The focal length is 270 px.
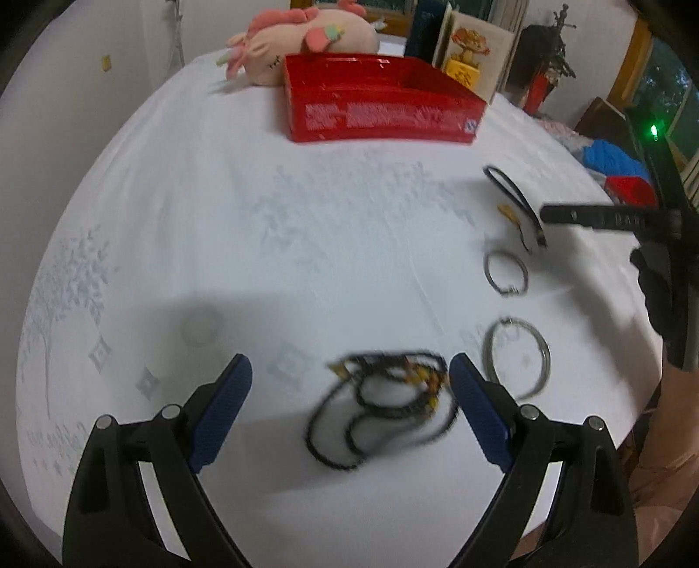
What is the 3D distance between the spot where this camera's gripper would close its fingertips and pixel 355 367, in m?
0.025

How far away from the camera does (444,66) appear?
14.13 inches

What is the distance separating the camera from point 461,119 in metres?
0.269

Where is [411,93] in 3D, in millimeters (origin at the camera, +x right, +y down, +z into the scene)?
(66, -212, 232)

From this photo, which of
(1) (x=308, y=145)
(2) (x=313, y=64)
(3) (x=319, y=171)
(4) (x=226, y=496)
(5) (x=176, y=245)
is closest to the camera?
(4) (x=226, y=496)

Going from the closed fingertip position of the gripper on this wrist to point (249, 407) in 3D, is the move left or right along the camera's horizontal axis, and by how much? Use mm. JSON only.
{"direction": "left", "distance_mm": 58}

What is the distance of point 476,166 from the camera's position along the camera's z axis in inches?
10.90

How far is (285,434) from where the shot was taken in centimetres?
13.1

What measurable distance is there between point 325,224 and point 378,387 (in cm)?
12.7

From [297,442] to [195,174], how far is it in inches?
10.59

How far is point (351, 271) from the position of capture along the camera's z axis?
7.34 inches

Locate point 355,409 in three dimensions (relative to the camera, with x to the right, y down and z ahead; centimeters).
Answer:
(0.3, 6.9, 14.1)

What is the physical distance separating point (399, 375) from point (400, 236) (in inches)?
4.26

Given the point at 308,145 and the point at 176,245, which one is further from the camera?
the point at 308,145

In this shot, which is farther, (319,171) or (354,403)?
(319,171)

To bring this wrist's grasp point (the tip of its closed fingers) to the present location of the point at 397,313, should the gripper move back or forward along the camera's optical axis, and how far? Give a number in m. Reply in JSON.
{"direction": "forward", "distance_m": 0.043}

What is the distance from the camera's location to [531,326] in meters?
0.174

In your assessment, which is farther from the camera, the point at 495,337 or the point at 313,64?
the point at 313,64

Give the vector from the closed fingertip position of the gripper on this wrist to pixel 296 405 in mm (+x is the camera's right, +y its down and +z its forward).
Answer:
(-30, 32, 9)

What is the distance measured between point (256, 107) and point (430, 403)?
42.4 centimetres

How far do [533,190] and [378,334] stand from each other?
28.7 centimetres

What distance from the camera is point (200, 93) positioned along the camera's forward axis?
0.373 metres

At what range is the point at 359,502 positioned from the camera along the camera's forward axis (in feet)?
0.371

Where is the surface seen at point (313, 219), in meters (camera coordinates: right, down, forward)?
(-0.029, -0.055, 0.208)

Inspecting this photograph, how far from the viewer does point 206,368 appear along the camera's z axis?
14.5cm

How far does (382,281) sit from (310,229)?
6.9 centimetres

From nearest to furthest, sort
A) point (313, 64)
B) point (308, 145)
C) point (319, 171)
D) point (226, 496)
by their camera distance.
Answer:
point (226, 496), point (319, 171), point (308, 145), point (313, 64)
